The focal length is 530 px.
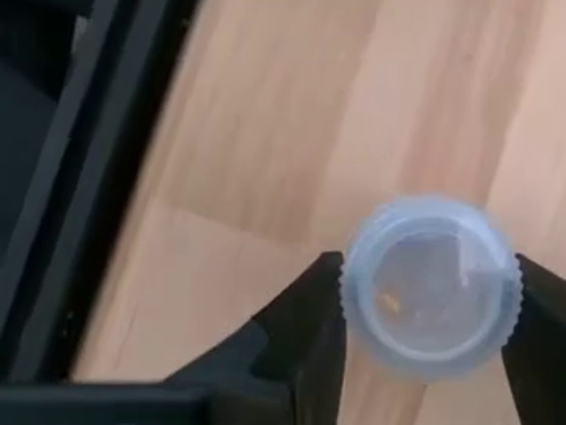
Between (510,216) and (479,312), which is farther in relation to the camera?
(510,216)

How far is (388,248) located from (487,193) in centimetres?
6.0

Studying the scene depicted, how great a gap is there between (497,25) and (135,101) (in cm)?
10.7

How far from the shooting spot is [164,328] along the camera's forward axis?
15.9cm

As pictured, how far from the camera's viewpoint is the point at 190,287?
0.519 ft

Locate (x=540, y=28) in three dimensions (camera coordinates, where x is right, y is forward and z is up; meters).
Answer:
(0.076, 0.144, 0.055)

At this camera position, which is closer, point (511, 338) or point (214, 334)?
point (511, 338)

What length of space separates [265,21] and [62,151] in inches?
2.68

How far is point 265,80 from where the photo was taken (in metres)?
0.156

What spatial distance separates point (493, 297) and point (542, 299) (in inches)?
0.62

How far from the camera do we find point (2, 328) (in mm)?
163

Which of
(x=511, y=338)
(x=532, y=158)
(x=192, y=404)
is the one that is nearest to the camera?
(x=192, y=404)

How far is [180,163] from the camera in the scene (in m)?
0.159

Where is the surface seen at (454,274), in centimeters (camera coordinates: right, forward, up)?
(3.3, 9.8, -1.2)

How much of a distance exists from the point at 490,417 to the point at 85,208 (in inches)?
5.10

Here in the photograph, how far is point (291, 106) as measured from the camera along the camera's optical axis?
15.5cm

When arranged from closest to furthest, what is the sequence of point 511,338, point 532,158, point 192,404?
point 192,404 → point 511,338 → point 532,158

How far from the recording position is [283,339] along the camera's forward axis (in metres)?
0.072

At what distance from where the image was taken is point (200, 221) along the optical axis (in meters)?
0.158

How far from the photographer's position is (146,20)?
15.6 cm

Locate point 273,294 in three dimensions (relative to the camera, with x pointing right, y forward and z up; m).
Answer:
(-0.002, 0.155, -0.023)
